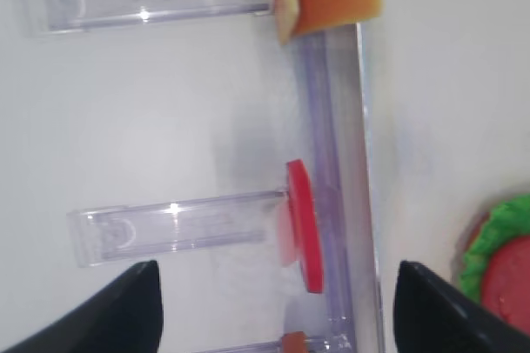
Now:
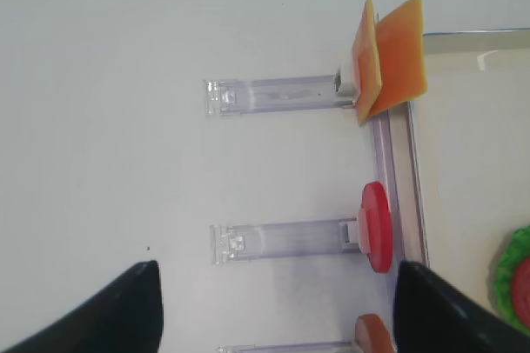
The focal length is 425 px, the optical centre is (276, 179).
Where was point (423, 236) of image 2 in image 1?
[372, 211]
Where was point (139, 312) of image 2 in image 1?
on the gripper
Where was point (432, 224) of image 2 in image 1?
[386, 193]
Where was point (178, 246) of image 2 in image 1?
[27, 242]
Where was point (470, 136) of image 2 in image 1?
[452, 60]
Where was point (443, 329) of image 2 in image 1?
on the gripper
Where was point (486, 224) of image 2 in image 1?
[458, 190]
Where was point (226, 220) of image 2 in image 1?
[93, 202]
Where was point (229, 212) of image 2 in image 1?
[95, 191]
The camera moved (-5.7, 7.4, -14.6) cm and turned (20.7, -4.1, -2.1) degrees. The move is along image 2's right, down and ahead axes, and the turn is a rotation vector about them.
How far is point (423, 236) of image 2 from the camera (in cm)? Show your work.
Match in image 1: (372, 211)
Lens distortion: small
Corrected for the turn = (372, 211) rotated by (-20.7, 4.1, 2.1) degrees = (412, 385)
Disparity in y = 385 − 236 = 149 px
Pixels from centre = 385 − 179 = 206 px
Depth = (focal length × move down − pixels from centre × move ahead) / disparity = (425 × 7.4 − 206 × (-14.6)) / 149 = (3145 − (-3007.6)) / 149 = 6152.6 / 149 = 41.3 cm
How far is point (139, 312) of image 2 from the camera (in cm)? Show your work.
Match in image 1: it moves with the camera, so can't triangulate
Depth by eye ≈ 10.0 cm
